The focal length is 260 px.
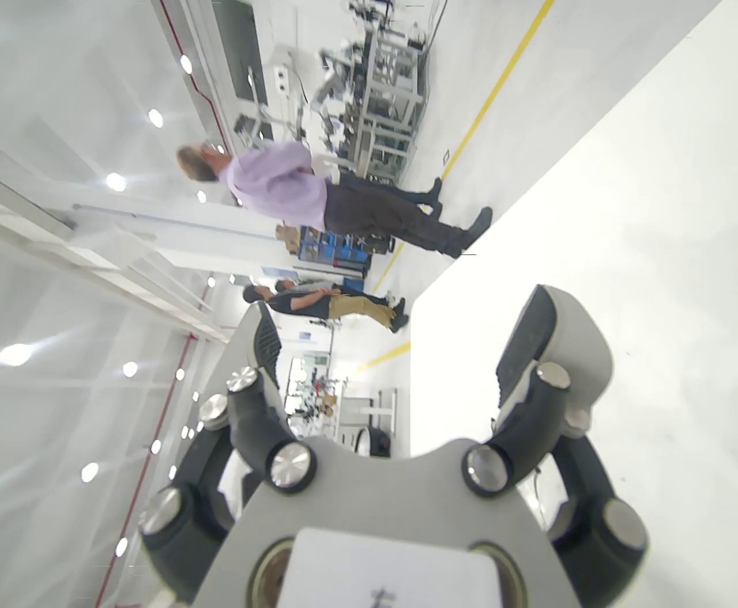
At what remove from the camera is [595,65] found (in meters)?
1.108

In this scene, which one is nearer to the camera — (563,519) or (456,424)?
(563,519)

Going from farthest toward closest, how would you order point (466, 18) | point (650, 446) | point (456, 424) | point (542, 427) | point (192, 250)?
point (192, 250)
point (466, 18)
point (456, 424)
point (650, 446)
point (542, 427)

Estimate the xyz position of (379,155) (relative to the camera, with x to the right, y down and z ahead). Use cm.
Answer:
(-19.0, -208.0, 412.9)

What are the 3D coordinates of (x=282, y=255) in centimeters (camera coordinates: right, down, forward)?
(-242.9, -64.6, 569.4)

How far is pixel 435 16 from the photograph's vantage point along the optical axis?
3.508 m

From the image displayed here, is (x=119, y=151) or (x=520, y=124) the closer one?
(x=520, y=124)

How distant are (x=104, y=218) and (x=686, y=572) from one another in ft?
18.257

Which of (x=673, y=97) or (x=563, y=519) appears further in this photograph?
(x=673, y=97)

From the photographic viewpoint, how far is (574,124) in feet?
3.854

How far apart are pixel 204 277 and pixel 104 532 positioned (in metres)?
4.715

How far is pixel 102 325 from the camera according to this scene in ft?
13.308

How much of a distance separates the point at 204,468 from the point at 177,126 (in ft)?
20.578

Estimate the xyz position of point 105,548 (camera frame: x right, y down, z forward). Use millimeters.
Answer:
(-4383, 4049, 3847)

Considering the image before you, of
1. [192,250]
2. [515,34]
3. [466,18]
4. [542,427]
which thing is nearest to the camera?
[542,427]

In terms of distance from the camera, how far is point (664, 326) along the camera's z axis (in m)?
0.216

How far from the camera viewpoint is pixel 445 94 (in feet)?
9.250

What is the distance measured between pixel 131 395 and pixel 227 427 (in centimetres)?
653.9

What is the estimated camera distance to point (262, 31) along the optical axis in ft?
14.741

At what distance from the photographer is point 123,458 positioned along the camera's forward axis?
4262mm

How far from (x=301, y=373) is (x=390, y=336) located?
11.475ft

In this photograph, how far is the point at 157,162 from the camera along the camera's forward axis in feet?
13.785

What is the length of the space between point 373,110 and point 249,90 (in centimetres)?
313.7
